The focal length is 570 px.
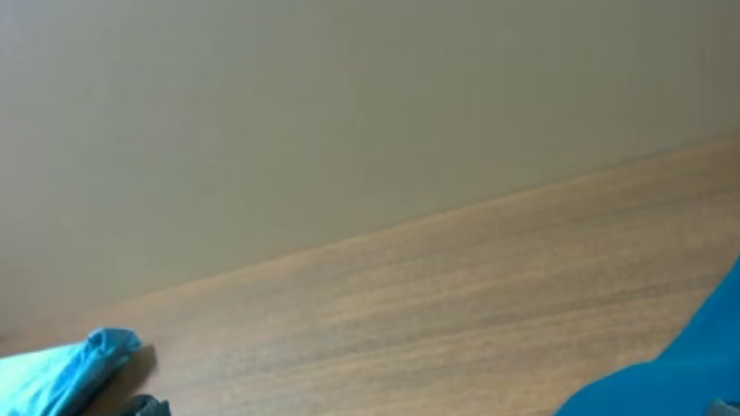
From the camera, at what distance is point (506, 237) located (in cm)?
53.3

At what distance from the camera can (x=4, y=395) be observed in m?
0.60

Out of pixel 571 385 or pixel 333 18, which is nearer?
pixel 571 385

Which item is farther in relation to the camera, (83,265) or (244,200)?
(83,265)

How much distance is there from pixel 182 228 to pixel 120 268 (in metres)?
0.13

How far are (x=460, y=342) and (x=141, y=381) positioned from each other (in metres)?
0.34

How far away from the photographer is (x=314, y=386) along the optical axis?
45.3 centimetres

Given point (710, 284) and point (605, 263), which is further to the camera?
point (605, 263)

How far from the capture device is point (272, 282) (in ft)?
2.20

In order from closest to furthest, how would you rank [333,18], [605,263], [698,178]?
[605,263]
[698,178]
[333,18]

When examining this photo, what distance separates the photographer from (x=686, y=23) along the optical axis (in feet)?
1.61

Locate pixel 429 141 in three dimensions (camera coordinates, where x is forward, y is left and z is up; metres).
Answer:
(0.609, -0.065, 0.070)

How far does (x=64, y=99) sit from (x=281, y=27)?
28.7 cm

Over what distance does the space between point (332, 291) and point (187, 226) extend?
0.25 metres

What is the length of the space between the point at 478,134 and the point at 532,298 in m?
0.22

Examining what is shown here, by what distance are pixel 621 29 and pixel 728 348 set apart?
0.33 m

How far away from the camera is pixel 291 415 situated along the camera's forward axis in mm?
434

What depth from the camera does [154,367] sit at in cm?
60.6

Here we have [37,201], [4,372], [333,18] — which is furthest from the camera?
[37,201]

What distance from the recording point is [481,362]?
392 millimetres

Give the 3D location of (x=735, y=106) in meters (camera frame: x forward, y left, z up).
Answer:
(0.514, -0.353, 0.098)

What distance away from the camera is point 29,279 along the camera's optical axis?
0.86 m

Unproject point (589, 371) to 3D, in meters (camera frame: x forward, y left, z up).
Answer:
(0.341, -0.137, -0.102)
